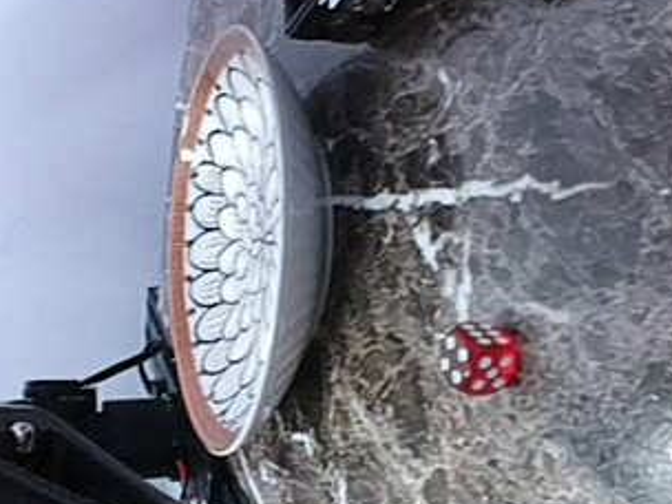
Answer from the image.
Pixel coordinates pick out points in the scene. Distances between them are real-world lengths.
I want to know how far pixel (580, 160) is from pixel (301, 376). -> 20.5 cm
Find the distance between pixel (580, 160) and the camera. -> 18.3 cm
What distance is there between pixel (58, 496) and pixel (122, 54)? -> 60.9 cm
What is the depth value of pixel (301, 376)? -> 35.4 cm
